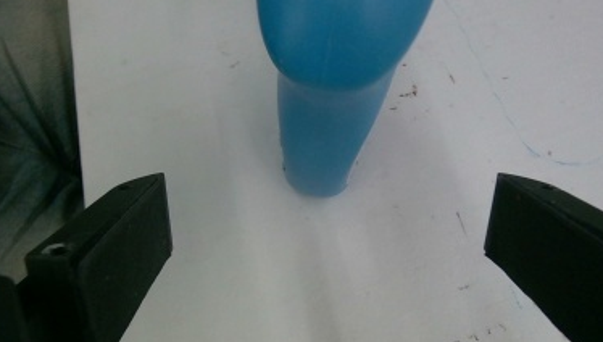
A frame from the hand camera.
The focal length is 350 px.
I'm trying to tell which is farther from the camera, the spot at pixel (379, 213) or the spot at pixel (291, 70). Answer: spot at pixel (379, 213)
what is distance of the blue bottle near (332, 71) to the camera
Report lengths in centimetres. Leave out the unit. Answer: 9.7
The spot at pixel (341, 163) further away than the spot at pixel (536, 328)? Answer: no
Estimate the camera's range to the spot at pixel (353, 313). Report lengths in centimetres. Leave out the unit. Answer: 21.3
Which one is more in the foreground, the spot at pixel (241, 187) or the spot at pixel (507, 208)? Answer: spot at pixel (507, 208)
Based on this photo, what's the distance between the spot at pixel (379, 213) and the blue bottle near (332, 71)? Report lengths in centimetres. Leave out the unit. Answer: 15.1
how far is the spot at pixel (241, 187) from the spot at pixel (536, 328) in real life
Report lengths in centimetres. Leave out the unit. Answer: 19.9
